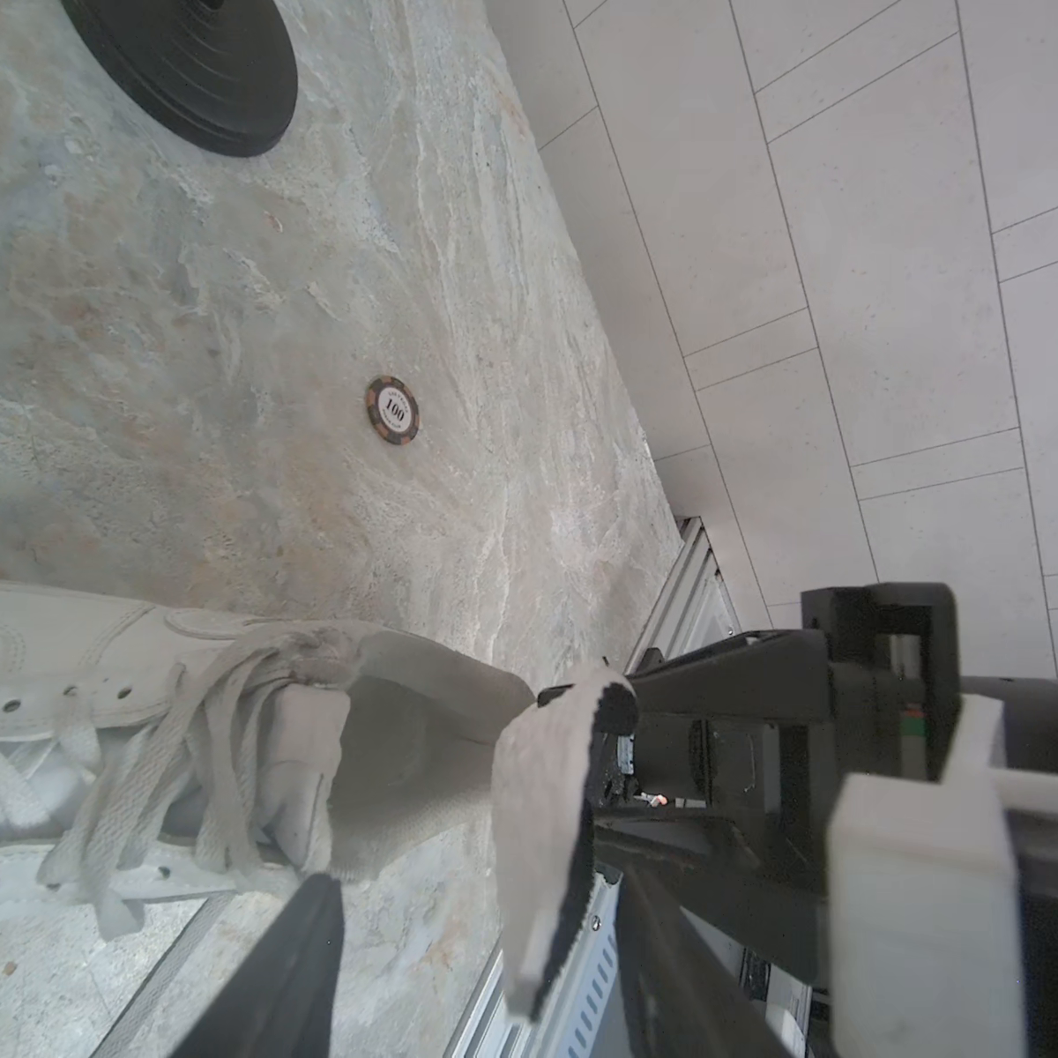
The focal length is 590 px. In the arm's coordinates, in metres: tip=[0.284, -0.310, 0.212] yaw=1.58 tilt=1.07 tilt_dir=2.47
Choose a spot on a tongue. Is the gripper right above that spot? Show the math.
Tongue: pixel (304, 760)
Spot straight below the gripper: (251, 842)
Error right in the image ≈ 0.009 m
Error up in the image ≈ 0.018 m
Image right, in the arm's axes = (cos(yaw), sin(yaw)) = (cos(1.58), sin(1.58)) = (-0.009, 1.000)
Image up, in the arm's axes = (-sin(yaw), cos(yaw)) = (-1.000, -0.009)
Move = error right · image right + error up · image up = 0.009 · (-0.009, 1.000) + 0.018 · (-1.000, -0.009) = (-0.018, 0.009) m
Target = tip + move = (0.284, -0.310) + (-0.018, 0.009) = (0.266, -0.301) m
Length of the move = √((-0.018)² + 0.009²) = 0.02012 m
Lined up (within 0.02 m)? 0.02012 ≥ 0.02, so no
